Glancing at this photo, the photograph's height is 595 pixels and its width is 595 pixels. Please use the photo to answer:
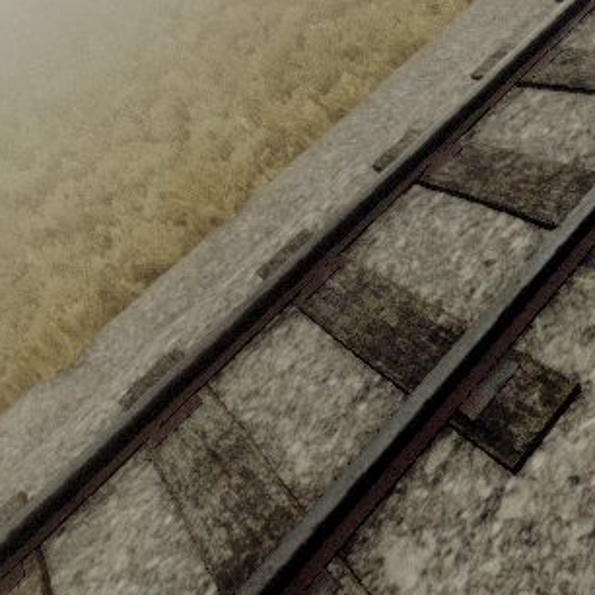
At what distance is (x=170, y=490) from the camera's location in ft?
12.3

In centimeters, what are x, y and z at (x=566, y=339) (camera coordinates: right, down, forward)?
(133, 20, 298)

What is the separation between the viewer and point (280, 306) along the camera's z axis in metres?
4.23

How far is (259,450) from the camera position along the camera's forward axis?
11.8 feet

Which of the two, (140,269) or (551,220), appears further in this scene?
(140,269)

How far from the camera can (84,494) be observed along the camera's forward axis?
13.3ft

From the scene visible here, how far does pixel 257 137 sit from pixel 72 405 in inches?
136

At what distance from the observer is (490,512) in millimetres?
2705

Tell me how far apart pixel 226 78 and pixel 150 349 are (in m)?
5.35

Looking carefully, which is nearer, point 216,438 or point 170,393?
point 216,438

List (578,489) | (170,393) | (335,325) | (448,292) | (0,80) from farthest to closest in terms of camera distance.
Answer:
(0,80) → (170,393) → (335,325) → (448,292) → (578,489)

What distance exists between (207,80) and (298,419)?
714cm

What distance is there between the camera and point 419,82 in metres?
5.75

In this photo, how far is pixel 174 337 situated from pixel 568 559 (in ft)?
10.2

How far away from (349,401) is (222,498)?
0.79 metres

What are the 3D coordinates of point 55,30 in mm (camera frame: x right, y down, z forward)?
(-8371, -9407, 21779)

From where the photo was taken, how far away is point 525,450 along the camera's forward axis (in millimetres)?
2716

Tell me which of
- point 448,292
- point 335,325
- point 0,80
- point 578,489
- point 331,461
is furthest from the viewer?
point 0,80

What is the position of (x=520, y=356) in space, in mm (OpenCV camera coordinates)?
(1090, 280, 3003)

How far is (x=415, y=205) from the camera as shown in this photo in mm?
4283

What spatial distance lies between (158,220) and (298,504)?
4543 mm

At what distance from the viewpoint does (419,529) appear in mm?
2849
